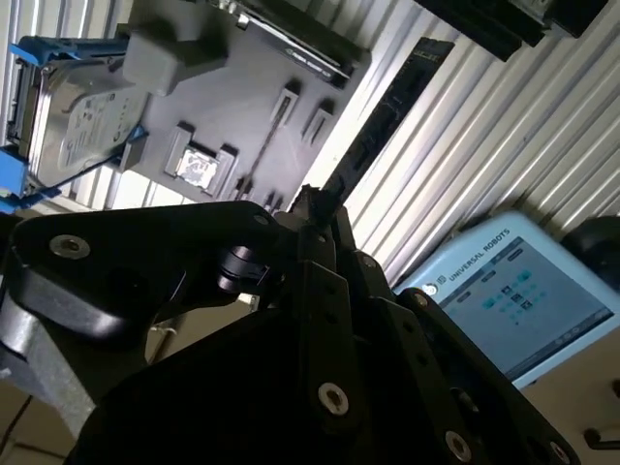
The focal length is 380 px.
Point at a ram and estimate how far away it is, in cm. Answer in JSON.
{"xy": [380, 118], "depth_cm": 14.0}
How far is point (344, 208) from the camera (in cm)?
15.5
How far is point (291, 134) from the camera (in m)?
0.38
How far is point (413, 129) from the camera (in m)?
0.38
